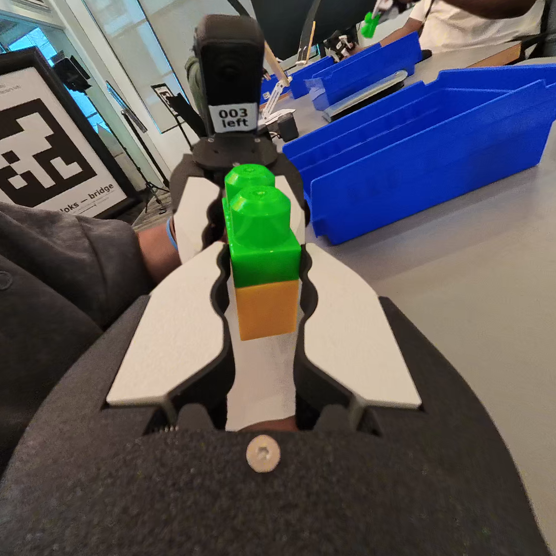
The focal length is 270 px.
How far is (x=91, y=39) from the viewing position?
3730 mm

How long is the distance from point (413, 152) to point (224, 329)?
1.019ft

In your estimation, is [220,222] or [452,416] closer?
[452,416]

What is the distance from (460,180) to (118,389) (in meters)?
0.40

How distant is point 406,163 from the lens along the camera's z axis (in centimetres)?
30.4

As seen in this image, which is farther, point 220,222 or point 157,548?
point 220,222

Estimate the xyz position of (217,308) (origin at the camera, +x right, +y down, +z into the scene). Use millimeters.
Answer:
(-20, 10, 88)

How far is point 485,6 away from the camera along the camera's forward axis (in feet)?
2.60

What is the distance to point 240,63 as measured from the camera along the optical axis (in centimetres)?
17.7

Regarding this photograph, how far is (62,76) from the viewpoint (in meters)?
2.70

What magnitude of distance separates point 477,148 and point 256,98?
26.0 centimetres

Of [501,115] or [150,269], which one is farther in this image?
[150,269]

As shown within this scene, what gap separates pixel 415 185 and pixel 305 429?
290mm

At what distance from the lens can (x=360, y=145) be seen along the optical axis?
47.3 cm

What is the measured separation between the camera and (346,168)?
0.962 ft

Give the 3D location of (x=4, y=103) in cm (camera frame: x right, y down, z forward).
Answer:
(-47.7, -30.4, 43.5)

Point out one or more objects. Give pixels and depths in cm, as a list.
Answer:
- yellow block [267,307]: 13.3 cm
- grey table [467,328]: 22.5 cm
- sign board [14,140]: 45.3 cm

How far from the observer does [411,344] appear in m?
0.08
